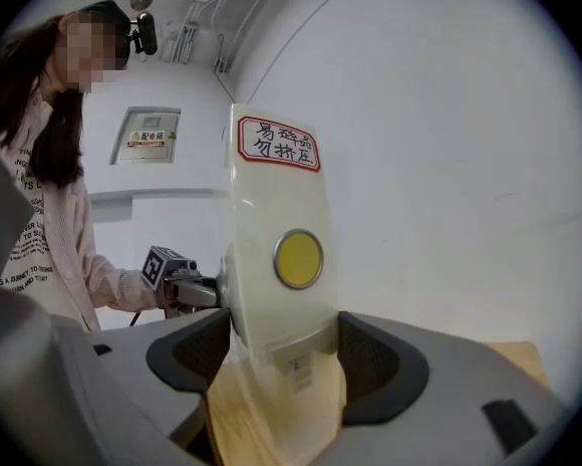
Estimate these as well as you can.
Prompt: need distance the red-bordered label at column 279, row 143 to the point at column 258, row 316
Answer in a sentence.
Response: Measured point to point, the red-bordered label at column 279, row 143 and the point at column 258, row 316 are 4.3 inches apart.

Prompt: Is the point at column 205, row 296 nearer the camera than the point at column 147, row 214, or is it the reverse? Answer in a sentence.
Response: Comparing the point at column 205, row 296 with the point at column 147, row 214, the nearer to the camera is the point at column 205, row 296.

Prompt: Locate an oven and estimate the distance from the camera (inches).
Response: This photo doesn't show any oven.

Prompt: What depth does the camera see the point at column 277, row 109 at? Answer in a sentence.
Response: Along the camera's viewing axis, the point at column 277, row 109 is 24.4 inches out.

